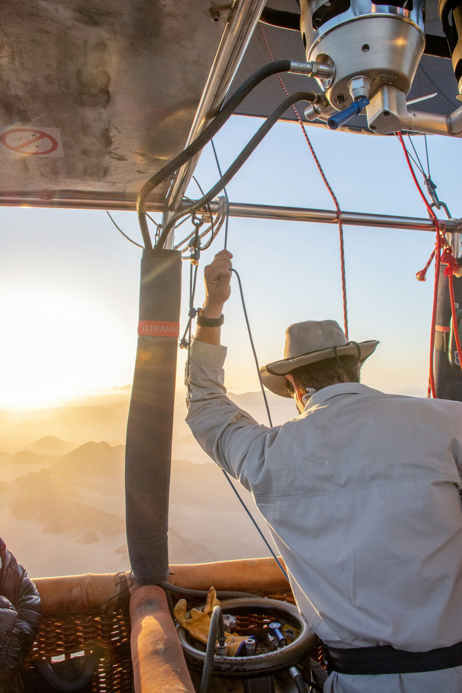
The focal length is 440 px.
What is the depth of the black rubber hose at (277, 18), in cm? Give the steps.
Opposite edges: (260, 14), (300, 23)
Physical size ≈ 8.5 cm
Size in the image = √((300 − 260)² + (23 − 14)²) = 41 px
Distance from the camera = focal length × physical size ÷ size in the image = 440 × 8.5 ÷ 41 = 91.2 cm
